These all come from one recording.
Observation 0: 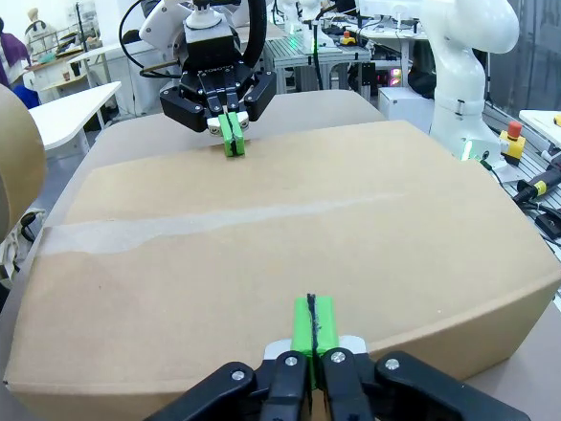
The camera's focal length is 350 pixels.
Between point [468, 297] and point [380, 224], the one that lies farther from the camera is point [380, 224].
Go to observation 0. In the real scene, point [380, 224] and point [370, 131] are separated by 0.150 m, point to point.
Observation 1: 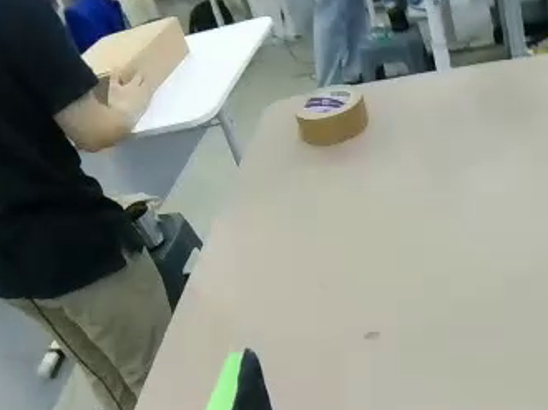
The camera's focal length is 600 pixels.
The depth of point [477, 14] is 3.461 m.
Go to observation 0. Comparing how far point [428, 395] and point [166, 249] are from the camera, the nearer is point [428, 395].
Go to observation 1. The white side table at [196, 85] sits 1.344 m from the camera.
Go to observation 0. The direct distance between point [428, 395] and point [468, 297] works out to 0.108 m.
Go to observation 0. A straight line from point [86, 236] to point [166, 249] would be 0.073 m long.
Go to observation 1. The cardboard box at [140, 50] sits 1.361 m from the camera.
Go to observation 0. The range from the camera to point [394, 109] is 1.886 m.
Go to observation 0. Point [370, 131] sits 0.336 m from the camera.
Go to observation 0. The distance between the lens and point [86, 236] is 0.229 m.
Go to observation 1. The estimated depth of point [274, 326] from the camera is 0.635 m.
